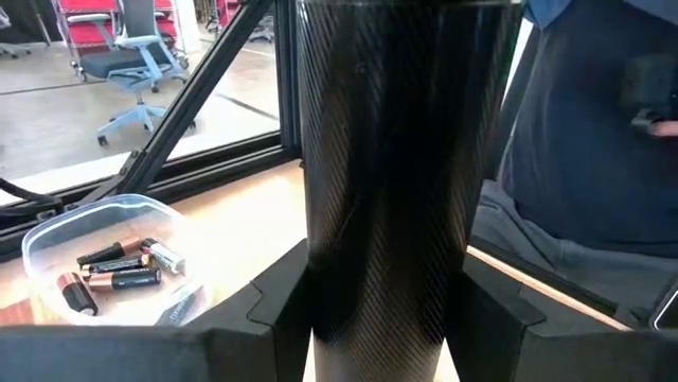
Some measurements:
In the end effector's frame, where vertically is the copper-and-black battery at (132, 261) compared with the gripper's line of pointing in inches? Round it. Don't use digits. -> three inches down
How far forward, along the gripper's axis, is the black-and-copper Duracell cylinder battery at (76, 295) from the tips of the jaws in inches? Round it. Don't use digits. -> four inches
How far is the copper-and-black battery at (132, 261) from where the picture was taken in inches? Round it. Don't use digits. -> eleven inches
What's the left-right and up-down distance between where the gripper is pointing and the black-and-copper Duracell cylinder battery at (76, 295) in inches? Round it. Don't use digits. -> eight inches to the left, four inches down
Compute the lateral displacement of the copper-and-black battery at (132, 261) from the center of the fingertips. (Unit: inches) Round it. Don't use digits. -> seven inches to the left
